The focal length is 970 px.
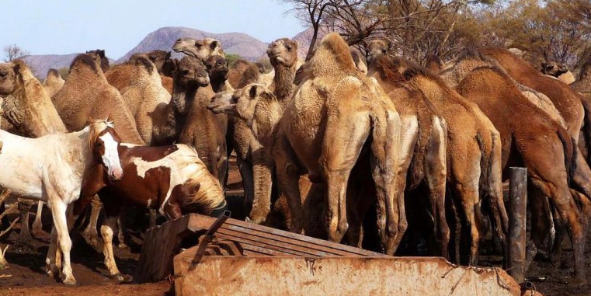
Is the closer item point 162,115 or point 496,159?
point 496,159

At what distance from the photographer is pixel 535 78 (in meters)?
12.2

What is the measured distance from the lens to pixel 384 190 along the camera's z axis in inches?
364

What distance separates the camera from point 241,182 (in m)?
18.5

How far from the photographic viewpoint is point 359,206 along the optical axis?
407 inches

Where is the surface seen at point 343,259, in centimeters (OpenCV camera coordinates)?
(34, 80, 692)

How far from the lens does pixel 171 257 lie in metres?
7.94

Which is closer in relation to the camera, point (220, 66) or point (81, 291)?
point (81, 291)

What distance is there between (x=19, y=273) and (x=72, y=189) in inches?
43.4

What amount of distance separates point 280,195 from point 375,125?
2.17m

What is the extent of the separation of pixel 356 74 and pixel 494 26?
3084 cm

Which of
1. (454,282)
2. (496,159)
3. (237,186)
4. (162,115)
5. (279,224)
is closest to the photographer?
(454,282)

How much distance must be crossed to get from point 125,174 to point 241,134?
3.00 metres

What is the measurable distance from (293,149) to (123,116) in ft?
10.3

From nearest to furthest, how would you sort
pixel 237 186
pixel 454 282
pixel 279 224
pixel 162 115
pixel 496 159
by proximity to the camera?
1. pixel 454 282
2. pixel 496 159
3. pixel 279 224
4. pixel 162 115
5. pixel 237 186

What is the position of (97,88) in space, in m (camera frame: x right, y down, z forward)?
(-2.61, -0.78, 12.75)

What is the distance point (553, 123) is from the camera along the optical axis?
9.77 meters

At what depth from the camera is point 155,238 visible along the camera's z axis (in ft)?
28.4

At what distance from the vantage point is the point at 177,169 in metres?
9.88

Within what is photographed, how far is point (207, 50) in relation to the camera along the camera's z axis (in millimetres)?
16240

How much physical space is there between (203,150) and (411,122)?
12.4 ft

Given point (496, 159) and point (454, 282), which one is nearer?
point (454, 282)

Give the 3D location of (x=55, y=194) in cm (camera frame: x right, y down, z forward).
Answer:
(-231, 45, 935)
